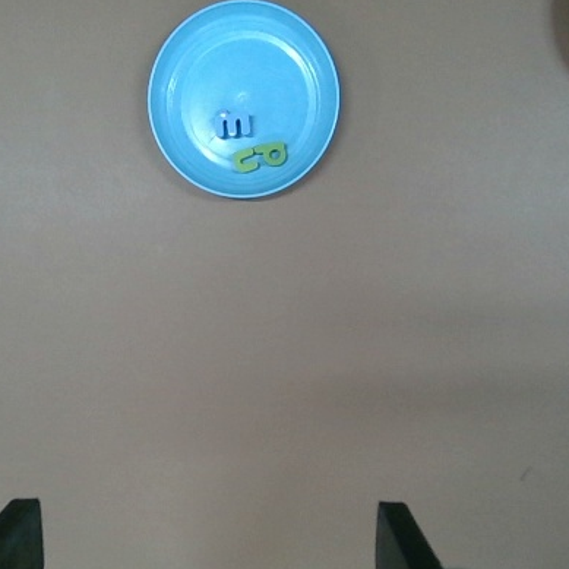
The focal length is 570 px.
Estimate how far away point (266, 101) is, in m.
0.604
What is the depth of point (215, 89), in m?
0.603
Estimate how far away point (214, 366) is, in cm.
65.3
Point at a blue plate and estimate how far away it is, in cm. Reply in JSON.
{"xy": [245, 87], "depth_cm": 60.2}
